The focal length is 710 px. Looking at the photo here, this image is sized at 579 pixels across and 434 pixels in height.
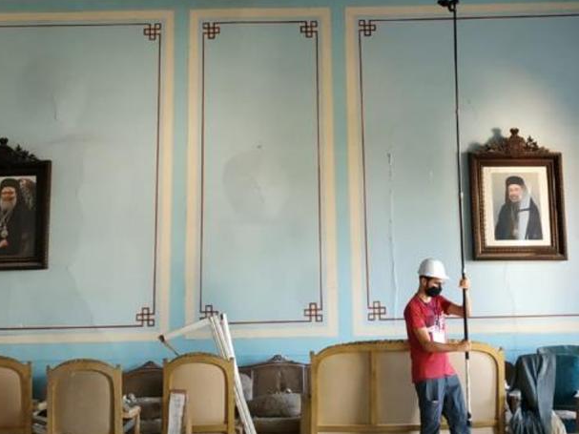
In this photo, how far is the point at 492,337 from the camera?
17.4 feet

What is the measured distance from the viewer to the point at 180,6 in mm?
5508

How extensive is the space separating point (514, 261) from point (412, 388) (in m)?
1.60

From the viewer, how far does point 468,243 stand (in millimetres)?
5395

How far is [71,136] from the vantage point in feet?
17.6

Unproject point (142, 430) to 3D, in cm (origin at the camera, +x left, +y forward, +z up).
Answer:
(95, 461, -138)

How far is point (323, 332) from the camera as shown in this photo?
527cm

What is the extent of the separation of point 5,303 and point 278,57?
2771mm

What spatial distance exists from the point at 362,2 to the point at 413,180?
1469mm

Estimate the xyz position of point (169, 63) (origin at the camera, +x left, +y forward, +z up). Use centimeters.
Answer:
(94, 545, 120)

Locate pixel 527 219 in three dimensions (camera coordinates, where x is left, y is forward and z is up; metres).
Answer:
(-1.78, 5.40, -0.02)

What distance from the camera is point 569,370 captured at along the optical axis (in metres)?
4.34

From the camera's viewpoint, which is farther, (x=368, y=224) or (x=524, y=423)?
(x=368, y=224)

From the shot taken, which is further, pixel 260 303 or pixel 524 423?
pixel 260 303

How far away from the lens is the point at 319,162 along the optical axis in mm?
5407

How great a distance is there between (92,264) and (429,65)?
3.00 meters

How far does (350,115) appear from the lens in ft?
17.9

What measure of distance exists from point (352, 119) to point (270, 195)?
86cm

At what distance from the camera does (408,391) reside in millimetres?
4291

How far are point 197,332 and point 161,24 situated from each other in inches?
94.5

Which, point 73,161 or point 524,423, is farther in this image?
point 73,161
